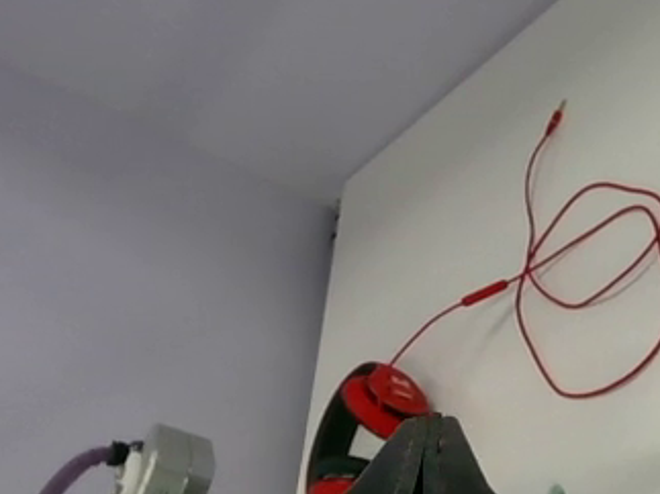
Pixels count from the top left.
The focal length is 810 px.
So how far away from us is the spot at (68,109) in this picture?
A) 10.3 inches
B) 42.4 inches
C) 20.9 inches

B) 42.4 inches

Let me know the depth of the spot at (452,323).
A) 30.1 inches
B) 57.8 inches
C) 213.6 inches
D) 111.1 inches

A) 30.1 inches

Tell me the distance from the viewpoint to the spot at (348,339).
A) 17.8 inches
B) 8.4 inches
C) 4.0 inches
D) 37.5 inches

D) 37.5 inches

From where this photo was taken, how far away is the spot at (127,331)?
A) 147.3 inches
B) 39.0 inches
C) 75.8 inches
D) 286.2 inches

B) 39.0 inches

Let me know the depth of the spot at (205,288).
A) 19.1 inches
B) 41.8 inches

B) 41.8 inches

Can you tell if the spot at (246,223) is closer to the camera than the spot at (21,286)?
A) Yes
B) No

B) No

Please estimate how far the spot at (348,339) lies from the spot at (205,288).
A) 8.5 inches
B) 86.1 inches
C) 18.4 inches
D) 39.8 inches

A) 8.5 inches

